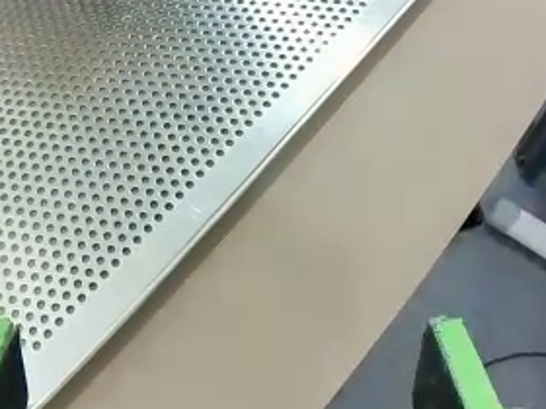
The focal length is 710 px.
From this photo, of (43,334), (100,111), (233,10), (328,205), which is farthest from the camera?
(233,10)

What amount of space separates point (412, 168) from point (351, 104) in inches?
2.02

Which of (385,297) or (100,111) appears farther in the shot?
(100,111)

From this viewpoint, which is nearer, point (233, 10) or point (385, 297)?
point (385, 297)

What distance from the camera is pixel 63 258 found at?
0.350 m

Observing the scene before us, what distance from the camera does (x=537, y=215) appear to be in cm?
131.9

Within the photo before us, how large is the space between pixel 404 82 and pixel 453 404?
304mm

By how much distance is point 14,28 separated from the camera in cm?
42.6

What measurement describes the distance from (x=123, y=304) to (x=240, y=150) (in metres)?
0.104

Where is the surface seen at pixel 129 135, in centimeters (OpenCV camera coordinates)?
(-8.0, -3.8, 38.6)

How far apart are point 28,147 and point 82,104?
0.041m

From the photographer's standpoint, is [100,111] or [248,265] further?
[100,111]

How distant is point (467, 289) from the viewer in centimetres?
125.9

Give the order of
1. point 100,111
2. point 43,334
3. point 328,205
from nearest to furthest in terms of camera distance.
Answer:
point 43,334 → point 328,205 → point 100,111

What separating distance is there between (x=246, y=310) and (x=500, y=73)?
0.206 m

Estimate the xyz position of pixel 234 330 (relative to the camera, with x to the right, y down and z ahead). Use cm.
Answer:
(-1.8, 6.1, 33.5)

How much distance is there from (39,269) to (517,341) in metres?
1.046

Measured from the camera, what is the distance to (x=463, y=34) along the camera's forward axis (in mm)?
415

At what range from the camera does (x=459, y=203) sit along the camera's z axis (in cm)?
36.4

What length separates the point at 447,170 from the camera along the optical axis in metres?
0.373

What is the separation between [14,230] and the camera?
0.358 meters

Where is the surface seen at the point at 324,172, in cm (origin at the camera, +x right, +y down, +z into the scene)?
(2.7, -1.7, 37.3)

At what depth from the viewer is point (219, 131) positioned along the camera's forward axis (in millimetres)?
383
